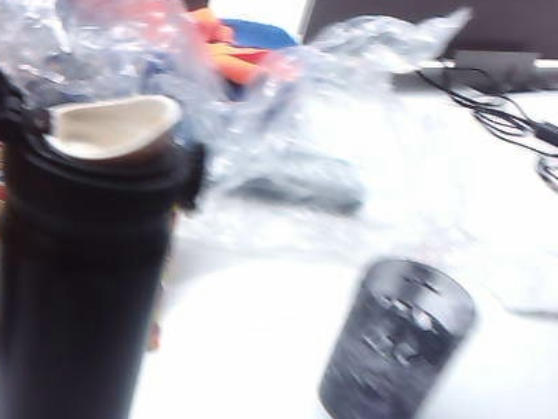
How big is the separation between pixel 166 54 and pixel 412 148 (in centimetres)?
24.5

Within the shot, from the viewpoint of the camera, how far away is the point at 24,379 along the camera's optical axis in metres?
0.228

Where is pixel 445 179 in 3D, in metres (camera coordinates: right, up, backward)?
(0.163, 0.029, -0.620)

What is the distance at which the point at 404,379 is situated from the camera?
0.375 meters

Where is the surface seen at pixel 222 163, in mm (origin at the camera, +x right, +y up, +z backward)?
(-47, 38, -517)

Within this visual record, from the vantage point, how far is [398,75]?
1217 mm

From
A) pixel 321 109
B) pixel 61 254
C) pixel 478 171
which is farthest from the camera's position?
pixel 478 171

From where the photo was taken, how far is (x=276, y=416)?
39.7 cm

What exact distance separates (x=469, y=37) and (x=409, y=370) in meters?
1.026

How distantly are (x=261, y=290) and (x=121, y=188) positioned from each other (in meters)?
0.332

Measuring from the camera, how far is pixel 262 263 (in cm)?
54.3

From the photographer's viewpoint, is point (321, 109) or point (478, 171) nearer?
point (321, 109)

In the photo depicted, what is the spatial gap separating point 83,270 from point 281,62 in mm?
352

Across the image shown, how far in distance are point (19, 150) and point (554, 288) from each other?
60.2 centimetres

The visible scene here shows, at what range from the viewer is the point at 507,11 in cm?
128.7

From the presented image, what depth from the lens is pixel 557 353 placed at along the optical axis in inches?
21.90

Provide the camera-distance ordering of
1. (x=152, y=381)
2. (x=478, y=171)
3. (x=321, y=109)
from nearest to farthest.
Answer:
(x=152, y=381) < (x=321, y=109) < (x=478, y=171)

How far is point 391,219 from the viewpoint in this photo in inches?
25.59

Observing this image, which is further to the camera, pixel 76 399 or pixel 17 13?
pixel 17 13

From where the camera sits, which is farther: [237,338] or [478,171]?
[478,171]

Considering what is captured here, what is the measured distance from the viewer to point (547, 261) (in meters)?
0.708

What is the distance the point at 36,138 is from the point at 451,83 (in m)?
1.165

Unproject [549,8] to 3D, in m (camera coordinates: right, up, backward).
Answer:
(0.573, 0.424, -1.380)
